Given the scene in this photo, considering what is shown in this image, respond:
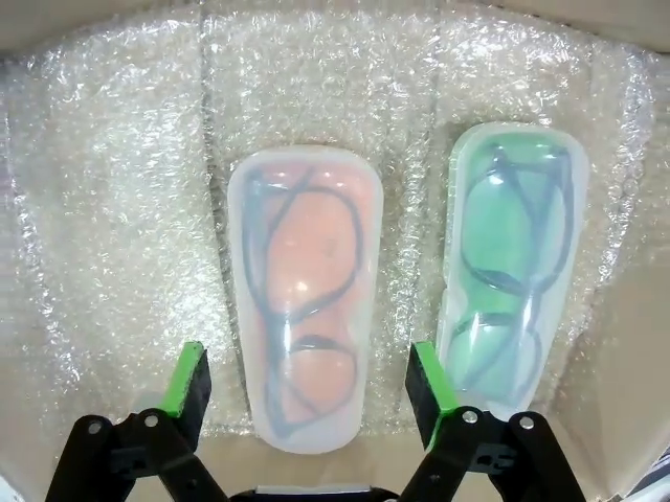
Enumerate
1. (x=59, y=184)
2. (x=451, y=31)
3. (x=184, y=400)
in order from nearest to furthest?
(x=184, y=400), (x=451, y=31), (x=59, y=184)

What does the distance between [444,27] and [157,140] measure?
134mm

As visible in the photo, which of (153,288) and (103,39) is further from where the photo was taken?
(153,288)

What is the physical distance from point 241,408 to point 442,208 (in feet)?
0.549

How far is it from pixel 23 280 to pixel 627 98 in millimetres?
340

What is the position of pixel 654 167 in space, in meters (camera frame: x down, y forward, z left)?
(-0.047, 0.142, -0.166)

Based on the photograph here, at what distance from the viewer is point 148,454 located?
84 millimetres

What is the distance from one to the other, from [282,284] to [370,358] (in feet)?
0.220

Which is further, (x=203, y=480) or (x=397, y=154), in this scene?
(x=397, y=154)

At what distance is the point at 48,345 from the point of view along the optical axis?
0.586 ft

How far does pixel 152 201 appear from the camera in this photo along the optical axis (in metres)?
0.164

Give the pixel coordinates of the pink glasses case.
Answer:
(303, 304)

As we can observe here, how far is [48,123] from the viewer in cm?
14.4

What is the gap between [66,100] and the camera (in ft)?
0.457

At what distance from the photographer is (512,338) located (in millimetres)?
165

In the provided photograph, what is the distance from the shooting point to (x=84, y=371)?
20.5 cm

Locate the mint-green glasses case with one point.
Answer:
[512, 263]

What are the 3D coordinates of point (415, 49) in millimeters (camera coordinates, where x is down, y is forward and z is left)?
(-87, 138, -33)

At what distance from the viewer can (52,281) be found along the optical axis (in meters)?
0.177
